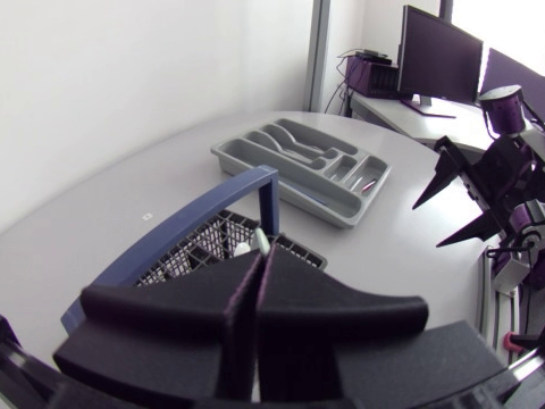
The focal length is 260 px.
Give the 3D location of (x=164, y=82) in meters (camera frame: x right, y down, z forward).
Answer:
(-0.320, -0.351, 0.645)

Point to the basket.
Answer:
(191, 252)

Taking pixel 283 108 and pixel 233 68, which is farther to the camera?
pixel 283 108

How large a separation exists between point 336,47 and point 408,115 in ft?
2.520

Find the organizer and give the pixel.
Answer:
(265, 159)

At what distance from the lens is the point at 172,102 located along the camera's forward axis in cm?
70.6

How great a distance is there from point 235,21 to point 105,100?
53.3cm

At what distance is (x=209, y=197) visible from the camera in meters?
0.178

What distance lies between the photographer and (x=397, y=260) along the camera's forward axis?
16.06 inches

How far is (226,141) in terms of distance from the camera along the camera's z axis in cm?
59.2

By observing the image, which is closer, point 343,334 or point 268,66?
point 343,334

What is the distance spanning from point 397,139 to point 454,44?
2.689 ft

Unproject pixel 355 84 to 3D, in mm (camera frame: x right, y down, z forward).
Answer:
(466, -662, 1270)

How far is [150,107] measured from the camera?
0.648 metres

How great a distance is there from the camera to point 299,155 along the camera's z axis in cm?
66.9

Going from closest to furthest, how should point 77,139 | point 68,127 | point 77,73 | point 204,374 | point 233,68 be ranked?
point 204,374 < point 77,73 < point 68,127 < point 77,139 < point 233,68

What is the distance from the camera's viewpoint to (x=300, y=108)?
1.387 metres

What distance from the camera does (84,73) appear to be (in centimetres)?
43.2

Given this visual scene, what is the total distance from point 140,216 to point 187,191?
0.120m
